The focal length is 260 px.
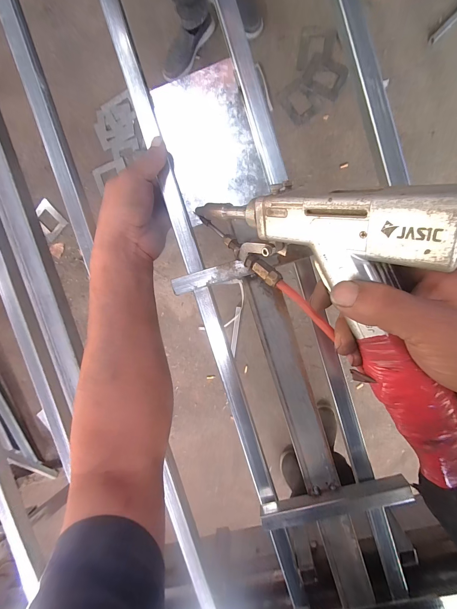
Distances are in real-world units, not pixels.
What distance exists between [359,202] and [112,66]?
1811mm

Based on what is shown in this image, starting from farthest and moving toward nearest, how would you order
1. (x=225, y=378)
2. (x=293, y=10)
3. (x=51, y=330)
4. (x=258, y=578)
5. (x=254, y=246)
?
1. (x=293, y=10)
2. (x=51, y=330)
3. (x=258, y=578)
4. (x=225, y=378)
5. (x=254, y=246)

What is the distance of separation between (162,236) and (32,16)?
1.744 m

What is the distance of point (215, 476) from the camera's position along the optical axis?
4.102 ft

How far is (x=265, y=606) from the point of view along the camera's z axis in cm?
35.2

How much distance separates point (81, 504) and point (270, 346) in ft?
0.758

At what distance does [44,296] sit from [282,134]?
3.502 ft

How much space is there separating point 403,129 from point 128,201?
1288 mm

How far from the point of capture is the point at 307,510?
0.302 metres

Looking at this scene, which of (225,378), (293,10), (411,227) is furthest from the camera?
(293,10)

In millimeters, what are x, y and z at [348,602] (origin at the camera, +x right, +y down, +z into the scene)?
(146, 363, 321)

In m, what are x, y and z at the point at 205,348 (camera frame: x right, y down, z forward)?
(-0.103, 0.198, 1.173)

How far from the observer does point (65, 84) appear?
128.2cm

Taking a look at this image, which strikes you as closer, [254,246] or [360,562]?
[254,246]

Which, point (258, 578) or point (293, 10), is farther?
point (293, 10)

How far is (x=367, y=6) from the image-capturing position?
0.983 meters

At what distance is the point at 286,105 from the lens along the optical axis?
3.511 feet

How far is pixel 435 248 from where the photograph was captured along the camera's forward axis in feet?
0.431

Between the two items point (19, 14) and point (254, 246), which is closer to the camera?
point (254, 246)

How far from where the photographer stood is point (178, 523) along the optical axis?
0.338m

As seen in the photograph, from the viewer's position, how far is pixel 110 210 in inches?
10.27

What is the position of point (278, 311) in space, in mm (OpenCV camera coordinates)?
(57, 7, 299)

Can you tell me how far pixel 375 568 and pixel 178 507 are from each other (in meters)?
0.257
